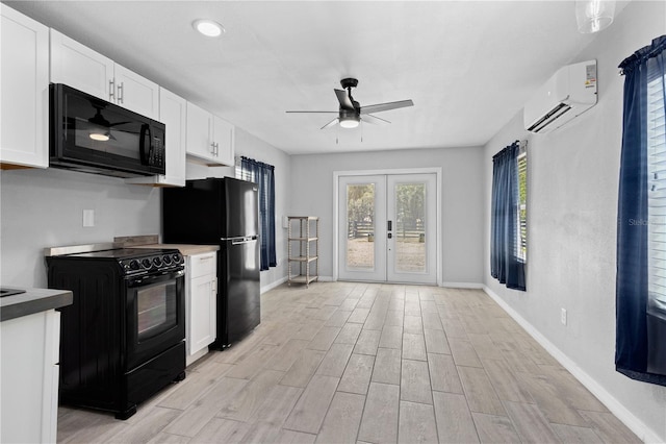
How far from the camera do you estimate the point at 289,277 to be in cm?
623

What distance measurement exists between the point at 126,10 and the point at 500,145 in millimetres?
4685

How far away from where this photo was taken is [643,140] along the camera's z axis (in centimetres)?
185

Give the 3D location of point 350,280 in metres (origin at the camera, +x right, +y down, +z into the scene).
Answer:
(0.34, 1.15, 6.68)

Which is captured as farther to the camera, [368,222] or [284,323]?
[368,222]

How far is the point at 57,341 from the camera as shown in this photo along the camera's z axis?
1.59 m

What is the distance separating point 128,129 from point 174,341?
1.62 m

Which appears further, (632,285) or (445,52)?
(445,52)

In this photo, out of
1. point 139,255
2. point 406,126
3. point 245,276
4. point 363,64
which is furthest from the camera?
point 406,126

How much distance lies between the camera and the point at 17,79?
185 centimetres

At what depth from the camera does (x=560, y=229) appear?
3043 mm

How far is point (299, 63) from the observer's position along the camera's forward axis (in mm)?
2838

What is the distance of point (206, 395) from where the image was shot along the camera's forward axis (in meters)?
2.43

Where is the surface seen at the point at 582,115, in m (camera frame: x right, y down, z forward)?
(1.93, -0.83, 2.65)

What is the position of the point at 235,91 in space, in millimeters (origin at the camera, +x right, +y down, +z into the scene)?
(-984, -1321, 3451)

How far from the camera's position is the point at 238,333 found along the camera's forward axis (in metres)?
3.42

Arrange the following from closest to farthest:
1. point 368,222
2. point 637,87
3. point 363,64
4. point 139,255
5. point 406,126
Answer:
point 637,87 → point 139,255 → point 363,64 → point 406,126 → point 368,222

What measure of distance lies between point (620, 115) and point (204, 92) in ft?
11.3

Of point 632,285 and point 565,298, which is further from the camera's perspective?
point 565,298

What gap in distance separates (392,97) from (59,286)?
3302 millimetres

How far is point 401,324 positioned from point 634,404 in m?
2.22

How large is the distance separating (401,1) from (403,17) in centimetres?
16

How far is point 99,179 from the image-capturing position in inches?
109
